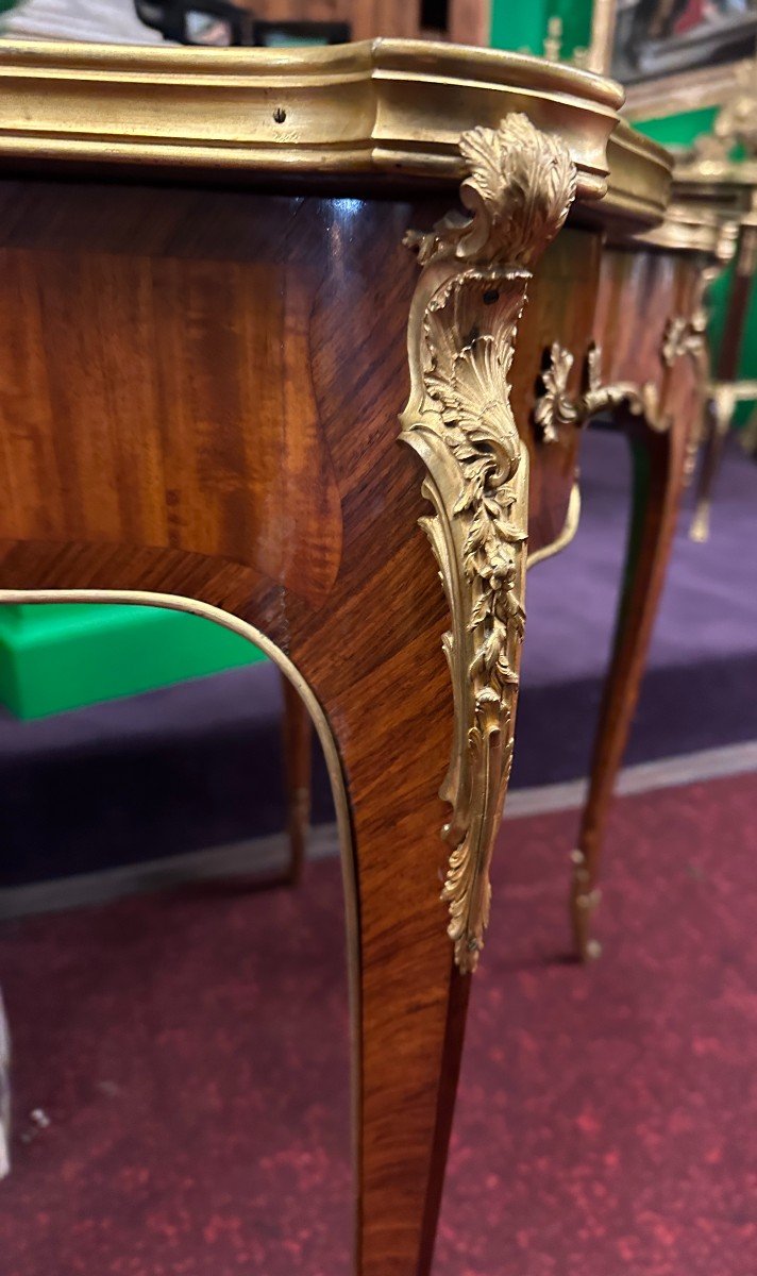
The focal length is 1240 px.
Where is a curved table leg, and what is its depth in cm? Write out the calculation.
Location: (628, 647)
Edge pixels: (578, 953), (674, 421)
Apparent span = sqrt((674 - 578)**2 + (953 - 421)**2) = 541 px
Real span ~ 46.8 cm
Depth = focal length * real span / apparent span = 1240 * 46.8 / 541 = 107.3 cm
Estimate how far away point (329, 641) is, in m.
0.57
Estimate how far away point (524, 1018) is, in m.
1.13
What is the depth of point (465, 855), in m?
0.58
